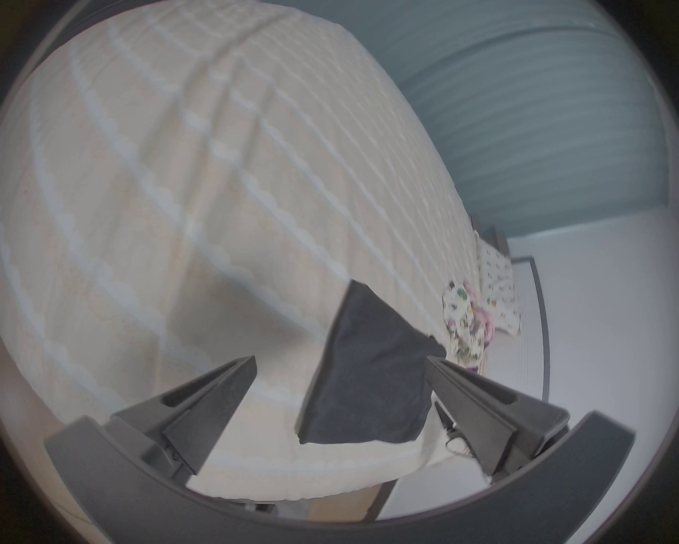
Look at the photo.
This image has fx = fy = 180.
1. What depth does the camera see pixel <323, 250> at?
The depth is 21.7 centimetres.
2. From the camera, how far is pixel <504, 247>?
Somewhere near 129.2 centimetres.
3. Give me the direct distance from pixel <503, 299> to pixel <504, 247>.
~69.0 centimetres
